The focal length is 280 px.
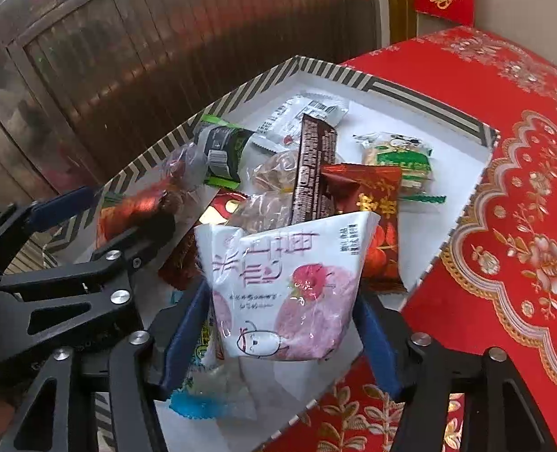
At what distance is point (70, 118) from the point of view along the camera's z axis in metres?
0.330

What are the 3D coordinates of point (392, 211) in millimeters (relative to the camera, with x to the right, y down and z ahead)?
(60, -8, 138)

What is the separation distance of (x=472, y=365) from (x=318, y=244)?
73mm

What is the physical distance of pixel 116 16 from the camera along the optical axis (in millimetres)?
273

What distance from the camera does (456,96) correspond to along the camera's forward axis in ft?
0.793

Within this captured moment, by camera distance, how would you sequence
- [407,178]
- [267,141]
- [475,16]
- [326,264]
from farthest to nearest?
[475,16] → [267,141] → [407,178] → [326,264]

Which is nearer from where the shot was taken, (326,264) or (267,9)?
(326,264)

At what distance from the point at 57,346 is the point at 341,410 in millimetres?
133

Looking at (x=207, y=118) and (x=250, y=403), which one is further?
(x=207, y=118)

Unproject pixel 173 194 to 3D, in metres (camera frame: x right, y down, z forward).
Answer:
(-0.070, -0.021, 0.177)

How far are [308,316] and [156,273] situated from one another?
5.14 inches

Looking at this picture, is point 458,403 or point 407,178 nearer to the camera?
point 458,403

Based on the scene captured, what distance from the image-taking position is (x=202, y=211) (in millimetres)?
197

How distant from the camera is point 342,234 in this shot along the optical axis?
4.13 inches

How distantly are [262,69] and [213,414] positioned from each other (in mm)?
548

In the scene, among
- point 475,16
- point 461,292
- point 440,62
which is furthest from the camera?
point 475,16

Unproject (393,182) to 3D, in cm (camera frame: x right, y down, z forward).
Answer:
(6.4, -2.4, 14.5)

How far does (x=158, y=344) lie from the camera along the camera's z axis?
2.94 inches

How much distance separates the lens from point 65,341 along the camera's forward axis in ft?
0.229

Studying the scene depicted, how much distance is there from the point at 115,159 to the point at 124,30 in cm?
22.8

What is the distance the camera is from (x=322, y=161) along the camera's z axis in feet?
0.518

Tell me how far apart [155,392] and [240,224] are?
0.108 m

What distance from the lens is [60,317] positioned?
74mm
